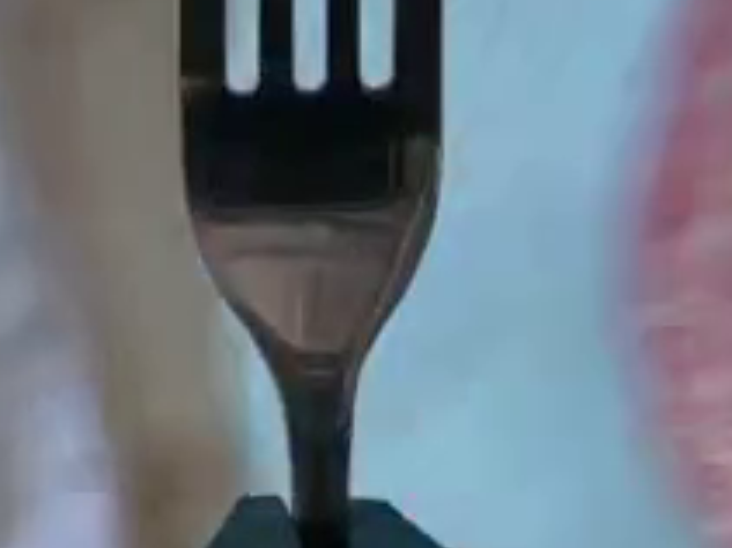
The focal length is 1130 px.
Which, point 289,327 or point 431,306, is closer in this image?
point 289,327

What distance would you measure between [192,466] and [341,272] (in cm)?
12.9

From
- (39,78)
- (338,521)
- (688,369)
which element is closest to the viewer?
(338,521)

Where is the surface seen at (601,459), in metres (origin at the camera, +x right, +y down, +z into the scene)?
(0.043, 0.035, 0.216)

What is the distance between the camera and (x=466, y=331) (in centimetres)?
20.2

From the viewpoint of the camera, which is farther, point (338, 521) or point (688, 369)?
point (688, 369)

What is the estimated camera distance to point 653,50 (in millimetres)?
183

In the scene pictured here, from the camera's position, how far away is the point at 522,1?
0.179 meters

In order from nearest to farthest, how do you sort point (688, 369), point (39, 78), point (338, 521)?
point (338, 521)
point (39, 78)
point (688, 369)

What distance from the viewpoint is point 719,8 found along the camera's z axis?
18.1 cm

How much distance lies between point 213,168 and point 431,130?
0.019 meters

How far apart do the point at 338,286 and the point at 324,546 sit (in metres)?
0.022

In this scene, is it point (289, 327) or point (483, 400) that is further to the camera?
point (483, 400)

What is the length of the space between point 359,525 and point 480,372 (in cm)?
11.2

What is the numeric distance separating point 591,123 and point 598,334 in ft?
0.125

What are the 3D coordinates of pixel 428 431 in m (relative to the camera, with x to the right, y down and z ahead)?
(0.011, 0.030, 0.212)

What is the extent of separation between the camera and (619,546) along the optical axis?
227 mm

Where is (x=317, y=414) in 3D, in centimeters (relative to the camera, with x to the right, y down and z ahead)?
(-0.5, 1.2, 9.9)

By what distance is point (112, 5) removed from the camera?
0.178 meters

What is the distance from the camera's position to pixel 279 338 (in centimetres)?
9.8

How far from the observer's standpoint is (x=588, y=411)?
210 mm

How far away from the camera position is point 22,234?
187 mm

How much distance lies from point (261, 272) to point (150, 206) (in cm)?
10.0
